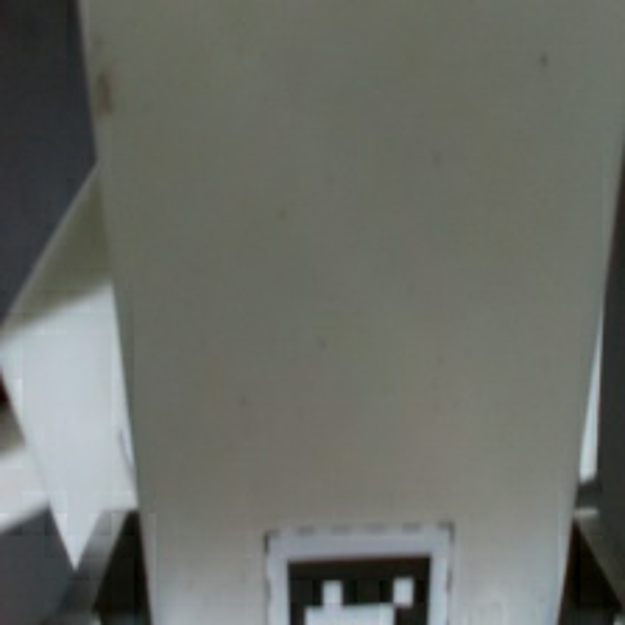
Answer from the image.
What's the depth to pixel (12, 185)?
Roughly 208 mm
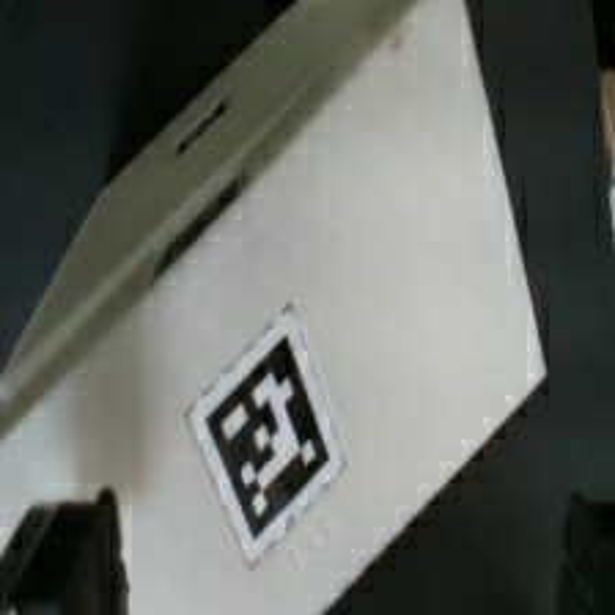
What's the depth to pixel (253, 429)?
Roughly 91 mm
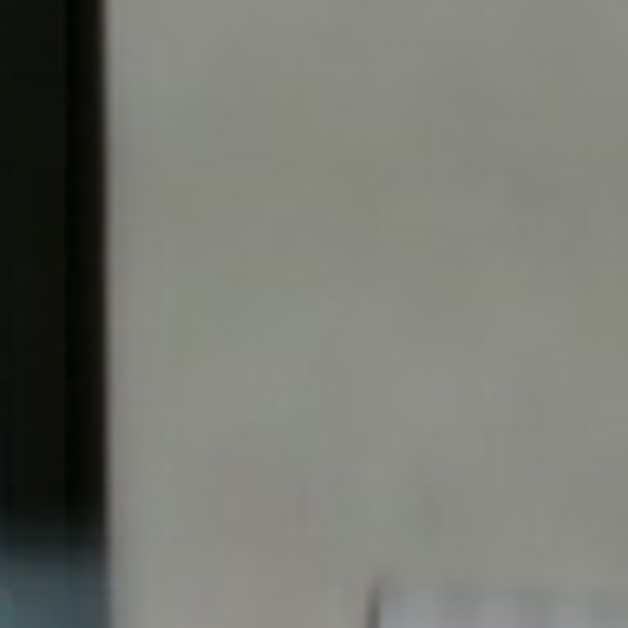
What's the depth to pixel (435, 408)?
Roughly 64 mm
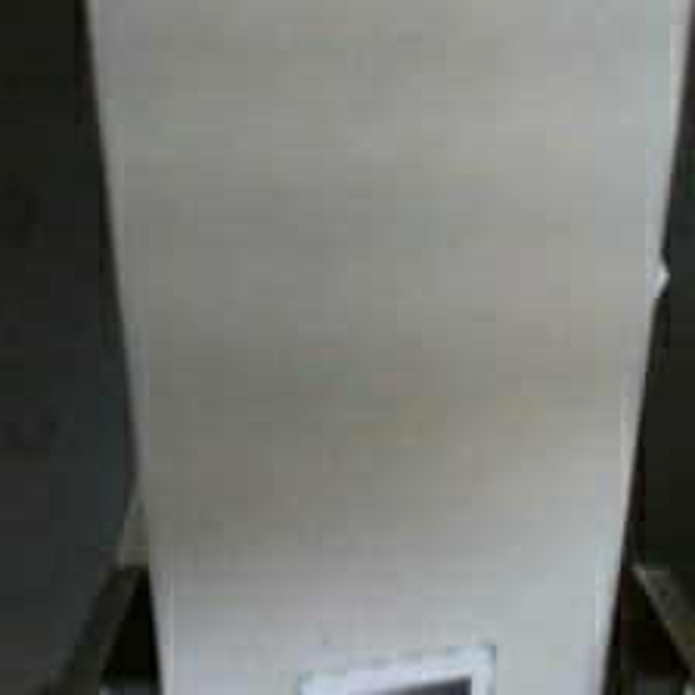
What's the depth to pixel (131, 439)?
Roughly 226 mm
